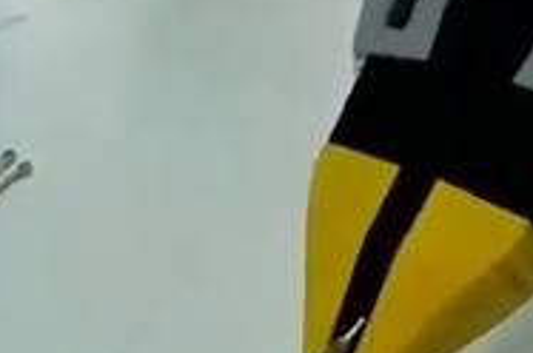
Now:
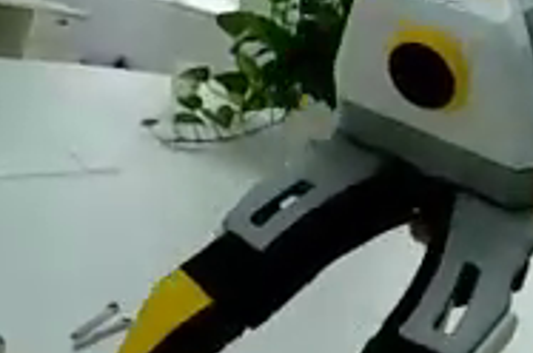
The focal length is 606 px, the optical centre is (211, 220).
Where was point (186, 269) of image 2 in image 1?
moved
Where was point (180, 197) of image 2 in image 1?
[95, 18]
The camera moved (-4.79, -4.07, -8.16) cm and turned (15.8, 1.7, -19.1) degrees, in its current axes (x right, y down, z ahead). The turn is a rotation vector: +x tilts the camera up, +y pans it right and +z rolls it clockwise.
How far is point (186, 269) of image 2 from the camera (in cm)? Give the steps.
Same point in image 1: it moved, so can't triangulate
Depth ≈ 19.9 cm
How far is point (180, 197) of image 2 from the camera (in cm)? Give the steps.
Same point in image 1: (95, 18)
Lens distortion: too large to triangulate
Depth ≈ 63.6 cm
